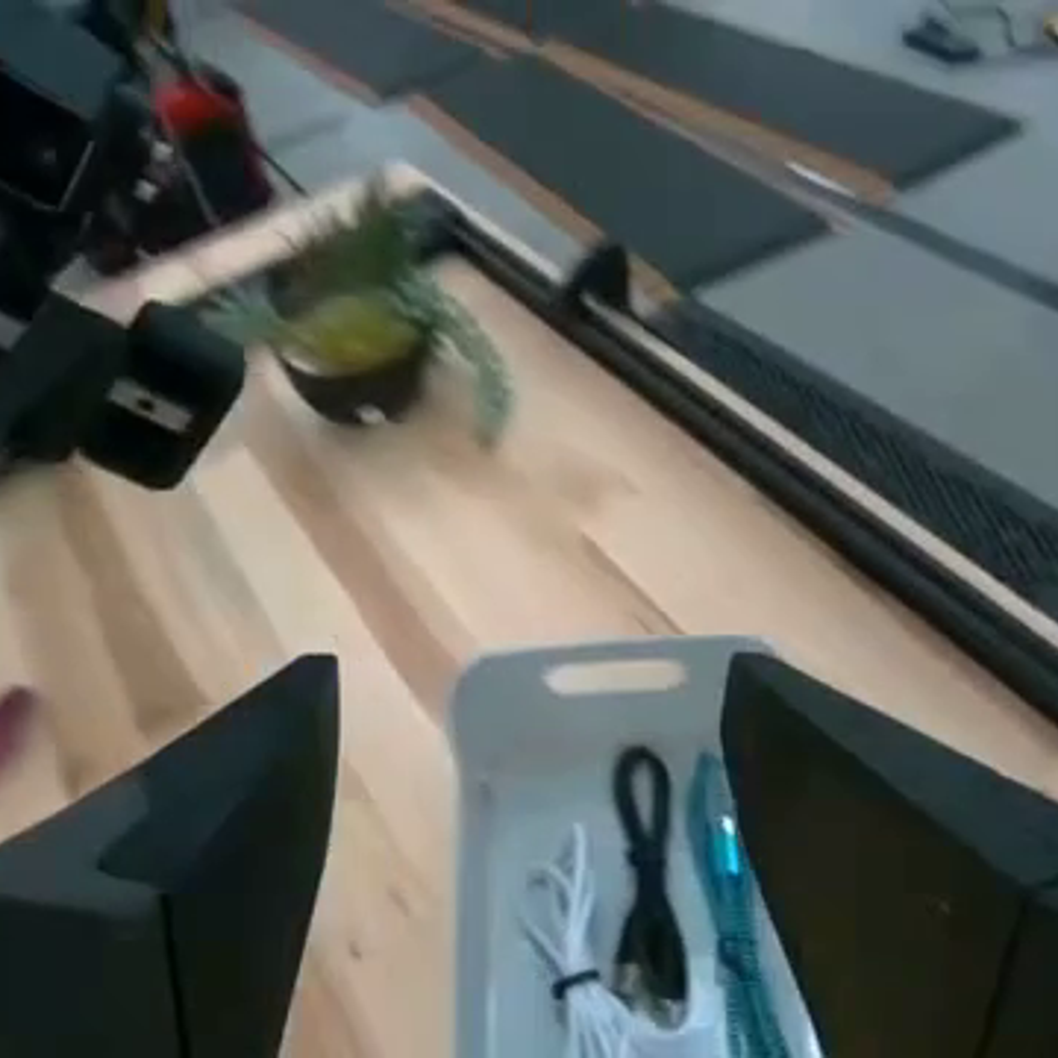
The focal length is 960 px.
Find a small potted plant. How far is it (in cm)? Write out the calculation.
Pixel: (357, 321)
Opposite edges: (311, 405), (451, 298)
Apparent size = √((451 − 311)² + (405 − 298)²) = 176 px
Real size ≈ 11.6 cm
Depth = focal length × real size ÷ apparent size = 960 × 11.6 ÷ 176 = 63.3 cm
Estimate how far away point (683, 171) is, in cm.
248.2
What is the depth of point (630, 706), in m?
0.409
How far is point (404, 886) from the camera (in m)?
0.419
